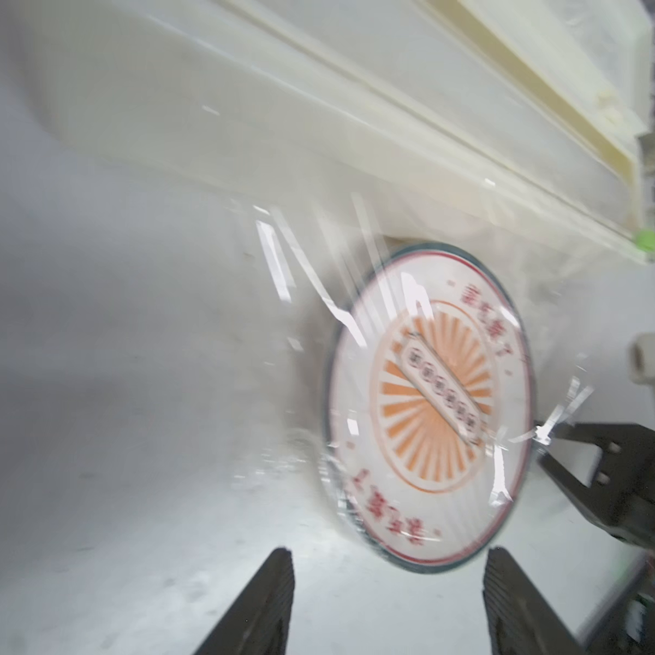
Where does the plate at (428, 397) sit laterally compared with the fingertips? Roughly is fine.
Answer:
Right by 5 cm.
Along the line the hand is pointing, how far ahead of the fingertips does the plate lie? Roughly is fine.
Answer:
12 cm.
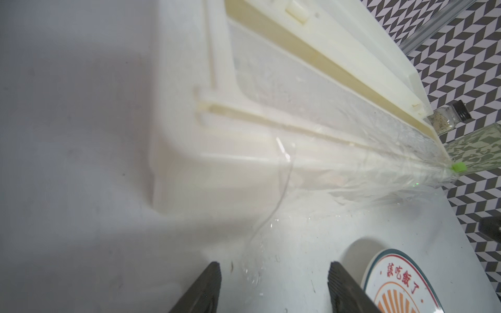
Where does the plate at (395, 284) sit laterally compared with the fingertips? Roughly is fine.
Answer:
Right by 15 cm.
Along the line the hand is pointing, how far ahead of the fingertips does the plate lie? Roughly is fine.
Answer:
5 cm.
